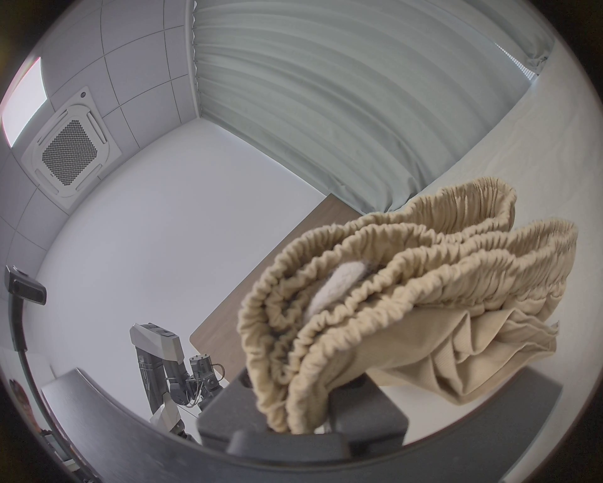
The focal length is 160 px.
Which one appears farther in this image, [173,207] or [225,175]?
[225,175]

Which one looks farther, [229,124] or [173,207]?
[229,124]

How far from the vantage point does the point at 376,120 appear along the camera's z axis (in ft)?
2.520

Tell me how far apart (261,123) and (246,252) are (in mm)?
1138

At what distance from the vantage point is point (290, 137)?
1183 mm

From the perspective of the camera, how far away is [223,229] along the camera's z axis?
1106 millimetres

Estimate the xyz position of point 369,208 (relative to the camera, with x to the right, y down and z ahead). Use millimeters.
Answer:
(551, -267, 1226)

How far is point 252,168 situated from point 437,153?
1405 millimetres

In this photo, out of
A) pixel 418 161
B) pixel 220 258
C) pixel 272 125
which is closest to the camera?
pixel 418 161

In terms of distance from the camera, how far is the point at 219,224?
111.3 centimetres

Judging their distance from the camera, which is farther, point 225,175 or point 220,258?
point 225,175

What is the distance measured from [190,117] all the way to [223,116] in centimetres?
61.0

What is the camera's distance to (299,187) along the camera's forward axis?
54.48 inches

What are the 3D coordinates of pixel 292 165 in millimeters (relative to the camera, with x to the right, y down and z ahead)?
(-72, -670, 1353)

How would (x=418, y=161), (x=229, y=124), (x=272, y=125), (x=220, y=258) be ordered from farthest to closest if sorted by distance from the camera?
(x=229, y=124), (x=272, y=125), (x=220, y=258), (x=418, y=161)

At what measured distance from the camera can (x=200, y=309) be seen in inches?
33.81

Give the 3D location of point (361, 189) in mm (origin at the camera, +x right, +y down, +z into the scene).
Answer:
(466, -401, 1164)

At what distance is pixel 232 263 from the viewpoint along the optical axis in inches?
40.29

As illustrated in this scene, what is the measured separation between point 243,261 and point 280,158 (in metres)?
0.962

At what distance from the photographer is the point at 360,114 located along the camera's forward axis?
2.588ft

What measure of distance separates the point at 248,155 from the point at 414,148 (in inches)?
54.97

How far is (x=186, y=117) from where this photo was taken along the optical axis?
1467mm

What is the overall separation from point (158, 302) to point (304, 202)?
1307 millimetres
